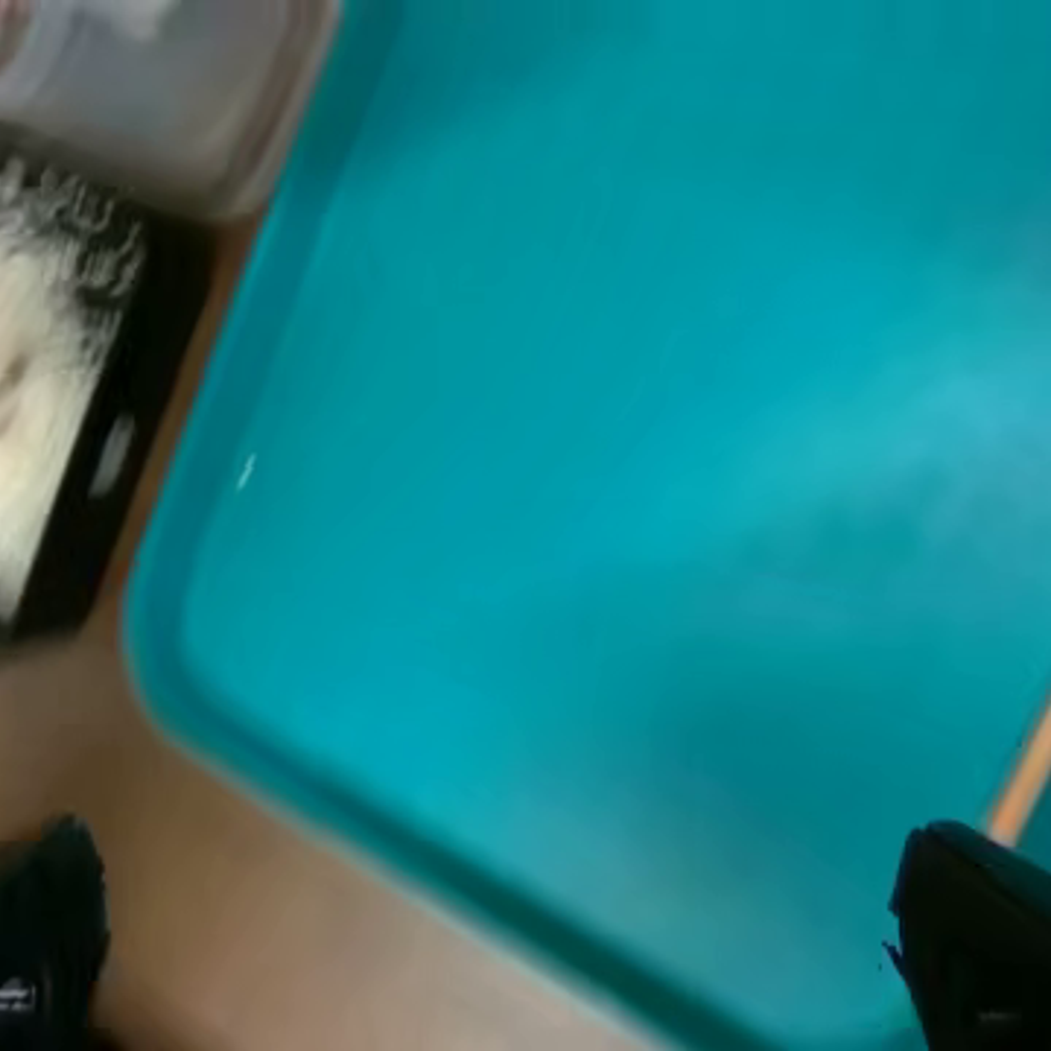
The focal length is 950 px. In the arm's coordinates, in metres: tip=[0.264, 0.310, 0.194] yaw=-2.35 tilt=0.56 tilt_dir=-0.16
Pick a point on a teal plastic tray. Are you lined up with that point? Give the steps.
Teal plastic tray: pixel (745, 293)
Spot straight below the gripper: (728, 652)
Error right in the image ~ 0.004 m
Error up in the image ~ 0.107 m
Image right, in the arm's axes = (cos(yaw), sin(yaw)) = (cos(-2.35), sin(-2.35)) = (-0.703, -0.711)
Image up, in the arm's axes = (-sin(yaw), cos(yaw)) = (0.711, -0.703)
Move = error right * image right + error up * image up = 0.004 * (-0.703, -0.711) + 0.107 * (0.711, -0.703) = (0.073, -0.078) m
Target = tip + move = (0.264, 0.310) + (0.073, -0.078) = (0.337, 0.232) m
Length of the move = sqrt(0.073**2 + (-0.078)**2) = 0.107 m
Lined up (within 0.02 m)? 0.107 >= 0.02, so no
